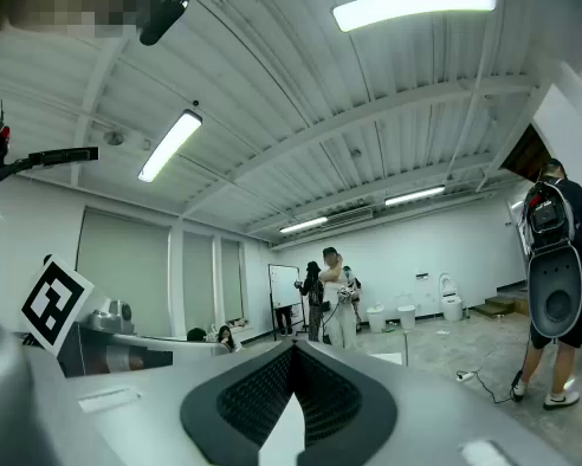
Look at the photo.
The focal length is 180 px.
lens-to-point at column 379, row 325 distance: 3.08 meters.
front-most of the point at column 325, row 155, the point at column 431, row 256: The point at column 325, row 155.
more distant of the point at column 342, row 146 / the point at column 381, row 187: The point at column 381, row 187.
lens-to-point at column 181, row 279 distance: 2.95 meters.
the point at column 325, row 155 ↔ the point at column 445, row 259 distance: 3.51 meters.
